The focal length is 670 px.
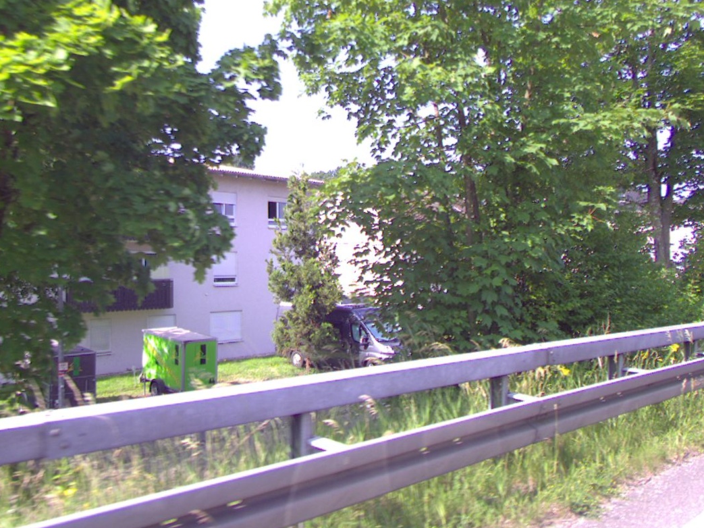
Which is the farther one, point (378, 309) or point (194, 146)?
point (378, 309)

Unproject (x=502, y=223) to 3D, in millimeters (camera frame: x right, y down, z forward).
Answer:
(1836, -488, 8724)

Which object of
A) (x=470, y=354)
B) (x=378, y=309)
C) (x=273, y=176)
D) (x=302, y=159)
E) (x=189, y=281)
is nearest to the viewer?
(x=470, y=354)

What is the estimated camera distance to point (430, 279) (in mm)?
8659

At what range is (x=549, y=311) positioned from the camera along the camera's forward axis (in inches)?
361

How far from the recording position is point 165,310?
2813 centimetres

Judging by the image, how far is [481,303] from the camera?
26.9ft

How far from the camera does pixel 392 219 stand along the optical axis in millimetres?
8642

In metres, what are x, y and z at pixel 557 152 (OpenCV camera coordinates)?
(2.56, -1.37, 9.01)

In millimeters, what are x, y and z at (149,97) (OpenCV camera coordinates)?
(-1267, -1004, 4061)

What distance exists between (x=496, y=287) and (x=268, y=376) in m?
17.2

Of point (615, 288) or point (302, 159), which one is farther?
point (302, 159)

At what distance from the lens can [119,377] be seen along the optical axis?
77.4 feet

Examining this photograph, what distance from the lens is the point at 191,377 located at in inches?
785

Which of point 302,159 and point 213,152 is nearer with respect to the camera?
point 213,152

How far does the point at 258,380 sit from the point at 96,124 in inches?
722

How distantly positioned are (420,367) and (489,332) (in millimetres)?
947

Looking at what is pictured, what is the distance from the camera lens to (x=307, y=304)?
2323cm

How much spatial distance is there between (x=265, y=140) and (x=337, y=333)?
18.4m

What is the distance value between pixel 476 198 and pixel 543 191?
0.81 m

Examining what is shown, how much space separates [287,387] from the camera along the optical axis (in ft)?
73.2

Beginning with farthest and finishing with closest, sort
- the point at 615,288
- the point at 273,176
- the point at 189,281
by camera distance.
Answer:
the point at 273,176
the point at 189,281
the point at 615,288

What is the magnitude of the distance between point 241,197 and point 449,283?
2452 cm
